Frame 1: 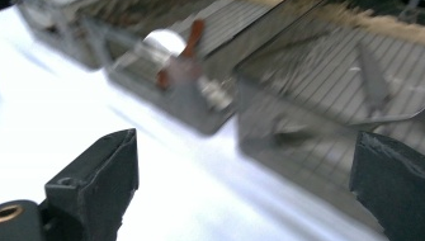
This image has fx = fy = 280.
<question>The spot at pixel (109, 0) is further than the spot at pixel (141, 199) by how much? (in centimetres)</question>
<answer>The gap is 9.6cm.</answer>
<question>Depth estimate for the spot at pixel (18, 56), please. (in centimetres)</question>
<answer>Close to 35.8cm.</answer>
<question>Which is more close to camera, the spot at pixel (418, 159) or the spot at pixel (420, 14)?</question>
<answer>The spot at pixel (418, 159), I think.</answer>
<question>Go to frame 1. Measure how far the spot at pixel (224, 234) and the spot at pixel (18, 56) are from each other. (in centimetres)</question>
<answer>I get 35.3cm.</answer>
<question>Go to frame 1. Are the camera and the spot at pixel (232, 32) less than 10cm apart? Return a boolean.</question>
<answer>False</answer>
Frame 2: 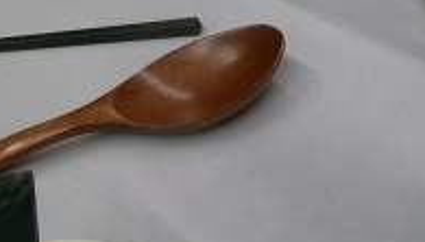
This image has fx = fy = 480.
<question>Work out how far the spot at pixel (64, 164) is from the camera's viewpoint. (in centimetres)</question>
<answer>I'd estimate 17.2cm.</answer>
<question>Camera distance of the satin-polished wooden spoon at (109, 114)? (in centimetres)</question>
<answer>Looks like 17.0cm.</answer>
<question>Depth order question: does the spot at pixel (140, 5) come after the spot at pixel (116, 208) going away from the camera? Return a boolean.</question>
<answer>True</answer>
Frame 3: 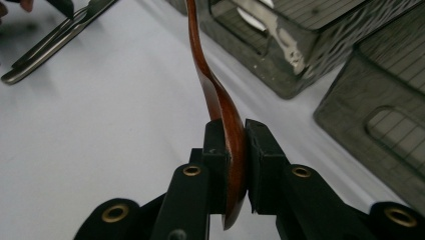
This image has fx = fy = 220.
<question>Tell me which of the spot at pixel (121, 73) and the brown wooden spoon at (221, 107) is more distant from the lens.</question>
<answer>The farther one is the spot at pixel (121, 73).</answer>
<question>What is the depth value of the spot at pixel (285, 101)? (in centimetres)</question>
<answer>It's about 20.4cm away.</answer>
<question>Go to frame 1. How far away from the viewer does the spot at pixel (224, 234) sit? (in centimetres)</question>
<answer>Looks like 17.3cm.</answer>
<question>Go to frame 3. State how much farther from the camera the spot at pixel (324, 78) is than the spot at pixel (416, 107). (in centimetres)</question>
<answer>That's about 10.0cm.</answer>
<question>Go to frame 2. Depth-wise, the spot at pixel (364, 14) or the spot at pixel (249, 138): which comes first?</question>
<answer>The spot at pixel (249, 138) is closer.</answer>
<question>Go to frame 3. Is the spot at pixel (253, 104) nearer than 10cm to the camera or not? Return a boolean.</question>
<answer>False</answer>
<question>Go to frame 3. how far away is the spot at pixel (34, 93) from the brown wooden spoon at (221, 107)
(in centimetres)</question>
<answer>My estimate is 24.0cm.</answer>
